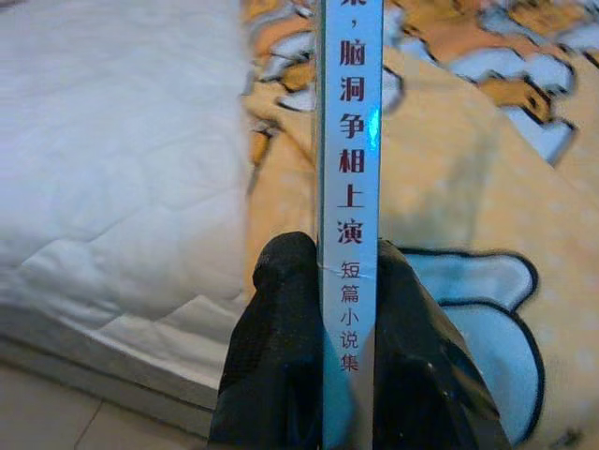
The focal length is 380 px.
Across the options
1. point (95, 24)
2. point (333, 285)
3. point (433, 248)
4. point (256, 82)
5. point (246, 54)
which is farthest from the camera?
point (95, 24)

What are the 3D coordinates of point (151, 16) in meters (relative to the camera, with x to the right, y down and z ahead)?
(-0.322, -0.441, 0.802)

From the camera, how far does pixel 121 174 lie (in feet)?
1.41

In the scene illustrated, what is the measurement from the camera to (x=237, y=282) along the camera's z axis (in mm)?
325

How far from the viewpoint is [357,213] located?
68mm

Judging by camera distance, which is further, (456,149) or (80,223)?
(80,223)

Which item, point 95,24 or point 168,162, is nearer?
point 168,162

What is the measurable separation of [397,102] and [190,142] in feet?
0.79

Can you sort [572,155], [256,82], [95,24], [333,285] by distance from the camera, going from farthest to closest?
[95,24] → [256,82] → [572,155] → [333,285]

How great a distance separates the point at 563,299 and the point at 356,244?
0.27 m

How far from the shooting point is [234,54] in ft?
1.95

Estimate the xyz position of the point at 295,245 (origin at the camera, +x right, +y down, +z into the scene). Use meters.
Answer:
(-0.002, 0.005, 0.087)

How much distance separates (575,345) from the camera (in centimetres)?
25.0

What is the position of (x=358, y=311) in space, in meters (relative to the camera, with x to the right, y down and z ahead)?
(0.010, 0.016, 0.068)

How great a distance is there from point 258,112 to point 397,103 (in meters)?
0.15

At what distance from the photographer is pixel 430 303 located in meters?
0.07

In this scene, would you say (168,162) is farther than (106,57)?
No

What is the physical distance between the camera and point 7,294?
0.43 metres

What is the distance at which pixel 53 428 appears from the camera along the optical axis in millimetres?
841

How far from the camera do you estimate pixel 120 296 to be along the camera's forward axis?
15.03 inches

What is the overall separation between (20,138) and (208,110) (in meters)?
0.27

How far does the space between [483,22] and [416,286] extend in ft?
2.00

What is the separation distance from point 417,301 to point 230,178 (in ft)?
1.12
